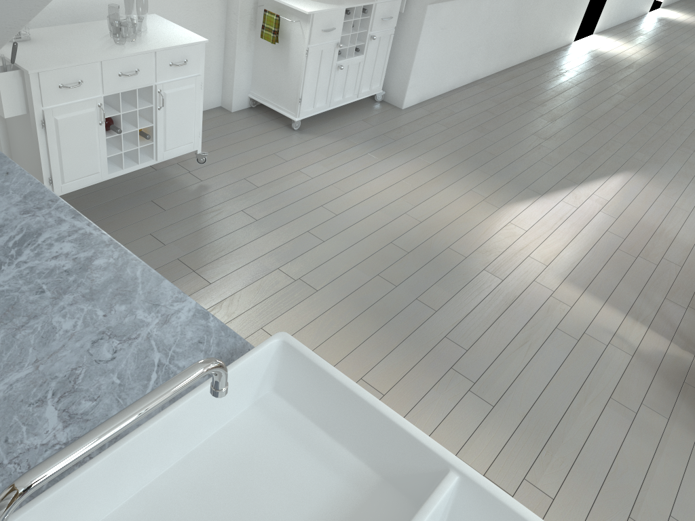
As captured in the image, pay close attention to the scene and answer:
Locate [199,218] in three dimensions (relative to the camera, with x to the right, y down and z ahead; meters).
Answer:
(-0.86, -0.14, 3.49)

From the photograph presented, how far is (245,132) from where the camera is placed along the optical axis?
447 cm

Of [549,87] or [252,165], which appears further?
[549,87]

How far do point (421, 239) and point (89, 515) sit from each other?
2.81m

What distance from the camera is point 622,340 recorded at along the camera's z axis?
128 inches

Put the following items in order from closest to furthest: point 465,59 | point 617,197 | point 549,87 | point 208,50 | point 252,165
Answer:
point 252,165 → point 208,50 → point 617,197 → point 465,59 → point 549,87

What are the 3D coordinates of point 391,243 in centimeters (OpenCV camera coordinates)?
(27, 1, 363)

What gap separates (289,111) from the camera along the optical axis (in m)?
4.57

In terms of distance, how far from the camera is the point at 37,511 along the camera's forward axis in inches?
40.0

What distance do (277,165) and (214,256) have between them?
1.13 metres

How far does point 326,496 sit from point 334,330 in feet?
5.48

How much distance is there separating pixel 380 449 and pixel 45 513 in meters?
0.66

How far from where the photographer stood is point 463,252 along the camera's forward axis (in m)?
3.69

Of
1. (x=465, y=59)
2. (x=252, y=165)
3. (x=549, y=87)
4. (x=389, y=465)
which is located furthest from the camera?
(x=549, y=87)

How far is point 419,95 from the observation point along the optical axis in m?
5.48

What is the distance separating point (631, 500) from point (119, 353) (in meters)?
2.14

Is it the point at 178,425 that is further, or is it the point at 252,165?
the point at 252,165

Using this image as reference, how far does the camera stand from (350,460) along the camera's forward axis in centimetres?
135

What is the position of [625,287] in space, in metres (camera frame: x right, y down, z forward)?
(1.70, 0.28, 3.68)

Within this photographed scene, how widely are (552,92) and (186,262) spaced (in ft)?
15.8

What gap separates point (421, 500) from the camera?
4.19 ft

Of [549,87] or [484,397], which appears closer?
[484,397]

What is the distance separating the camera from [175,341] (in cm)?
143
